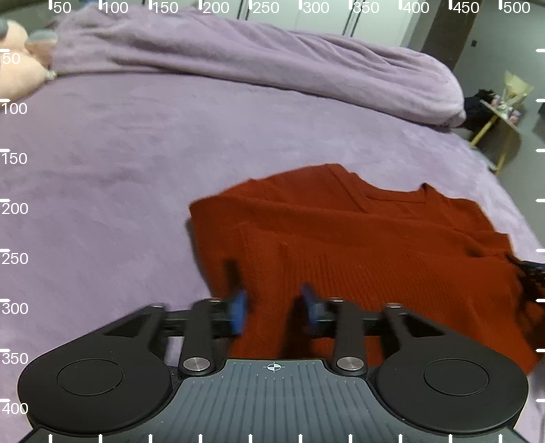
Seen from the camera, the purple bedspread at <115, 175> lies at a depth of 25.4 cm.
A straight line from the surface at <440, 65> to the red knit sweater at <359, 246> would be 99.4 cm long.
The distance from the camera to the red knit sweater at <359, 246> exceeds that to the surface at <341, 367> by 17.1 cm.
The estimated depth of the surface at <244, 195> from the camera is 24.4 cm.
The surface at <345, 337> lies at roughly 7.5 cm from the camera.
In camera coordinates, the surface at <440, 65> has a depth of 72.8 cm.
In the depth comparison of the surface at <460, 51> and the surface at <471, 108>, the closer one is the surface at <471, 108>.
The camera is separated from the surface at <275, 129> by 40.3 cm.
